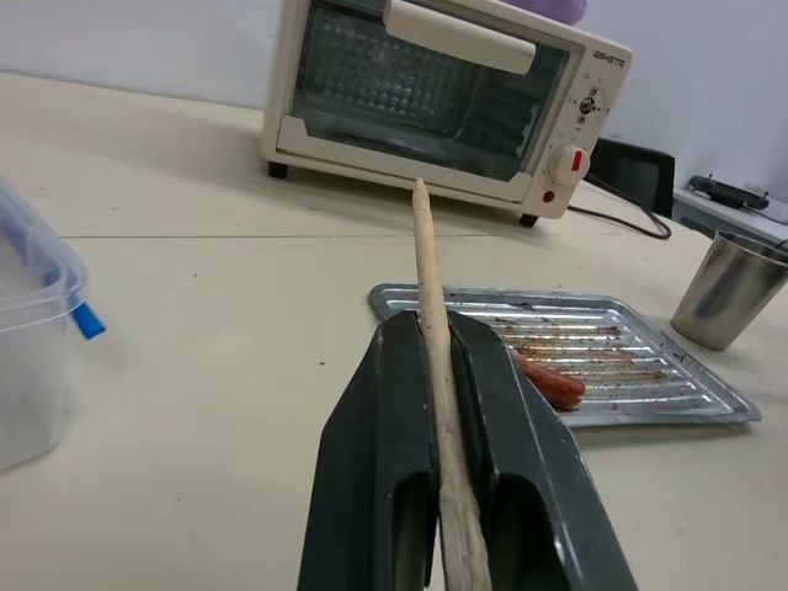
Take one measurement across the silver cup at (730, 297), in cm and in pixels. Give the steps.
Actual span ~ 9.8 cm
Edge pixels: (704, 347), (759, 242)
Apparent span = sqrt((759 - 704)**2 + (347 - 242)**2) = 119 px
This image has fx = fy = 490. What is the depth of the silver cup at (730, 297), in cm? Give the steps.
Depth = focal length * actual span / apparent span = 490 * 9.8 / 119 = 40.4 cm
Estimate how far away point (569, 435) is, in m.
0.065
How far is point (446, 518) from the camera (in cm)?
6.1
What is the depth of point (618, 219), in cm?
68.0
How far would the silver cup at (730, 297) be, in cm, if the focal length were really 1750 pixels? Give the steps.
Depth = focal length * actual span / apparent span = 1750 * 9.8 / 119 = 144.1 cm
